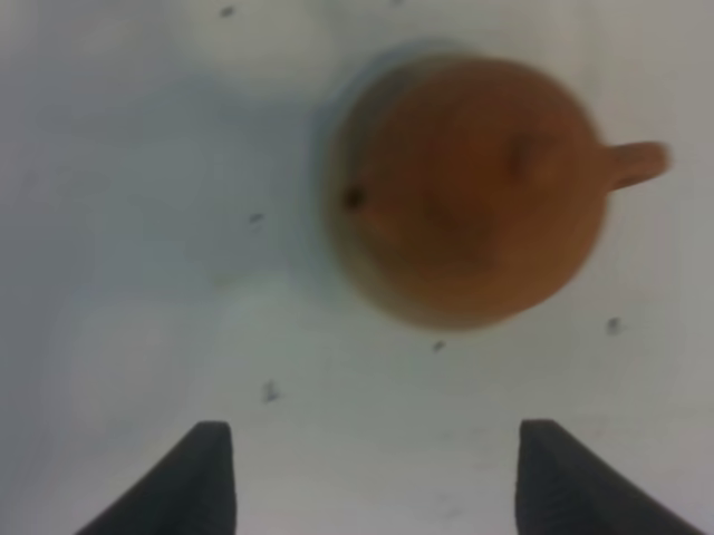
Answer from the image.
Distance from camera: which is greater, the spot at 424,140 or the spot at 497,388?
the spot at 497,388
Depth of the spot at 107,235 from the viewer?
265 mm
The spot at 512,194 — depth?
206 mm
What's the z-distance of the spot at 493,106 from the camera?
213 mm
